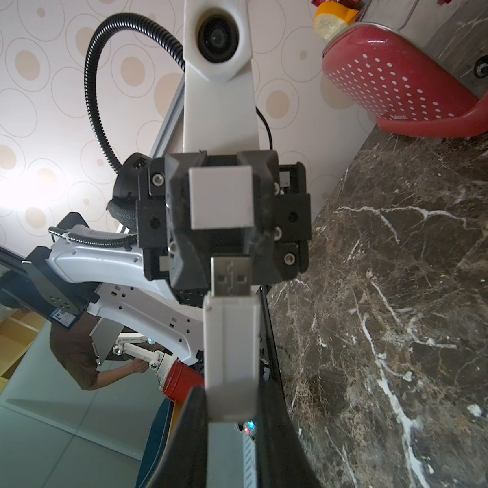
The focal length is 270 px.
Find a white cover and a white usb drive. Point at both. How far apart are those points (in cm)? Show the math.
White cover: at (219, 196), depth ~ 7.8 cm
White usb drive: at (231, 341), depth ~ 8.6 cm
Offset in the image plane ~ 4.2 cm
Depth offset = 8.6 - 7.8 = 0.8 cm
Total distance = sqrt(offset in the image plane**2 + depth offset**2) = sqrt(4.2**2 + 0.8**2) = 4.3 cm
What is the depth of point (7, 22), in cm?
61.9
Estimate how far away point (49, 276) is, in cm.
33.9
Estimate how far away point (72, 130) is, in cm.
68.9
